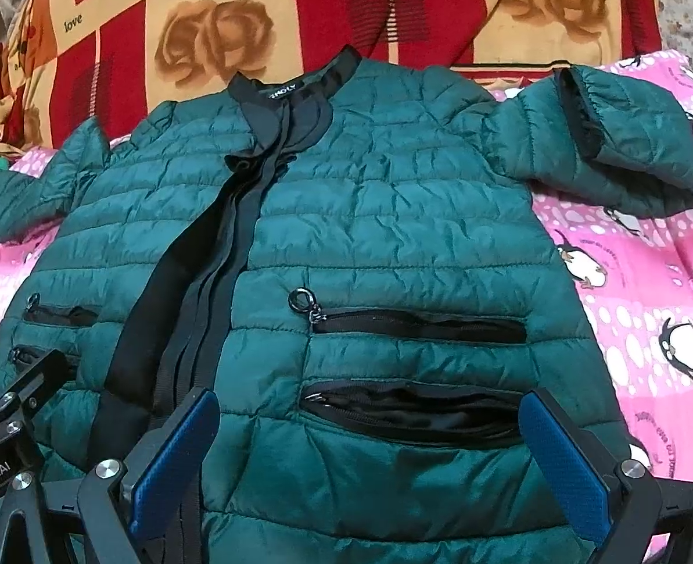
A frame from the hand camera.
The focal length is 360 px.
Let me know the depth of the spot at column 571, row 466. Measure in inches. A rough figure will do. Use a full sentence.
The depth of the spot at column 571, row 466 is 3 in.
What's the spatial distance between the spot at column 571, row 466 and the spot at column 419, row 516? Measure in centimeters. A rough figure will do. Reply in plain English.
Straight-line distance, the spot at column 571, row 466 to the spot at column 419, row 516: 8 cm.
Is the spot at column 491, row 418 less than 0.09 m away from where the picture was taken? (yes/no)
no
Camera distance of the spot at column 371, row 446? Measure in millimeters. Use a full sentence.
The spot at column 371, row 446 appears at a camera distance of 139 mm.
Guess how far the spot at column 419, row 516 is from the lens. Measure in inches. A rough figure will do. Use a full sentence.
Seen from the camera, the spot at column 419, row 516 lies at a depth of 5 in.
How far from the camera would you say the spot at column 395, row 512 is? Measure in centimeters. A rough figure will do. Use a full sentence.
Measured from the camera, the spot at column 395, row 512 is 12 cm away.
